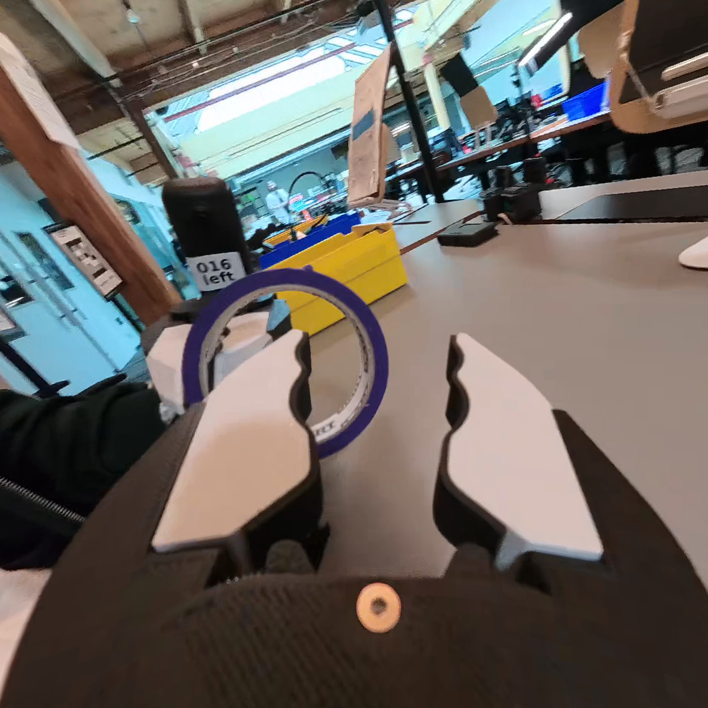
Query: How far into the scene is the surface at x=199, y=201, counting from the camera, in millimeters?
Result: Around 253 mm
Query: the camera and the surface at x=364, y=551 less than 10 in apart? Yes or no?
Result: Yes
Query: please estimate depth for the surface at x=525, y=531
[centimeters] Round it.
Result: Around 6 cm
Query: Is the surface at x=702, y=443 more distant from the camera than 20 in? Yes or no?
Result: No
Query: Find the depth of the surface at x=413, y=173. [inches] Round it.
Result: Around 158 in
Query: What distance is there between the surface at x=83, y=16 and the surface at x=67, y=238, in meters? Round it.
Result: Around 4.29 m
